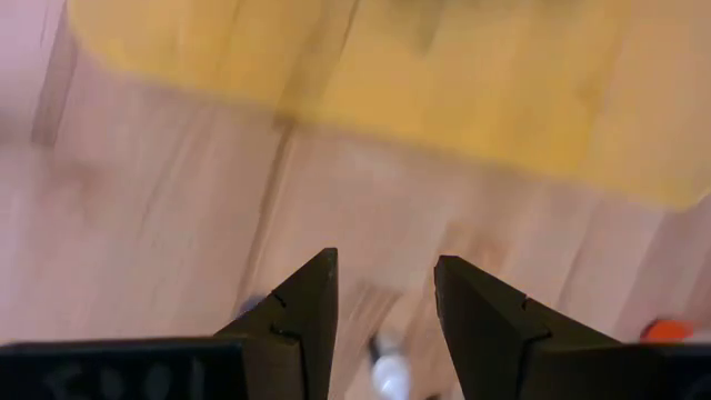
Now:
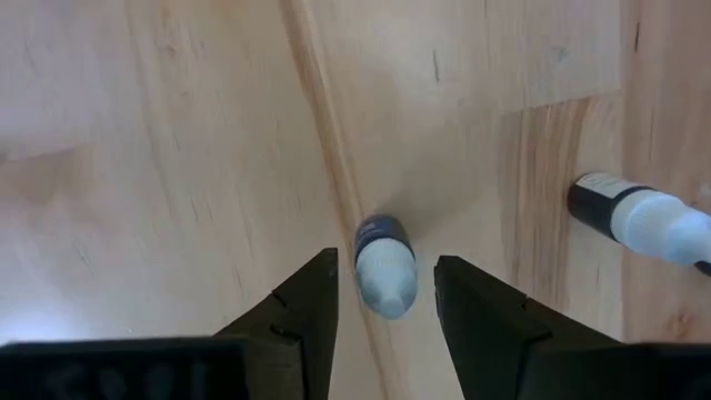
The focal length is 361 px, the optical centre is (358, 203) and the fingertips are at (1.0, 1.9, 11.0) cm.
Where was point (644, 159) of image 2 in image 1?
[419, 335]
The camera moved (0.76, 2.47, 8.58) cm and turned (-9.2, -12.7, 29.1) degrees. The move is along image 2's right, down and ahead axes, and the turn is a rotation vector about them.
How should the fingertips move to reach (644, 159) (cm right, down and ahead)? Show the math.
Same point in image 1: (419, 335)
Lens distortion: small
Without the rotation = (419, 335) rotated by (9.2, 12.7, -29.1) degrees = (545, 214)
Shift in x = 545 - 644 = -99 px
Pixels from centre = 545 - 358 = 187 px
Depth = (focal length * move right - pixels from centre * move ahead) / shift = (361 * 0.76 - 187 * 8.58) / (-99) = (274.36 - 1604.46) / (-99) = -1330.1 / (-99) = 13.4 cm
Right of the camera: about 10.8 cm
Down from the camera: about -1.7 cm
From the fingertips = (right, down, depth) - fingertips = (10.8, -1.7, 13.4) - (1.0, 1.9, 11.0) = (9.8, -3.6, 2.4) cm
Would closing now pinch that exact spot? no
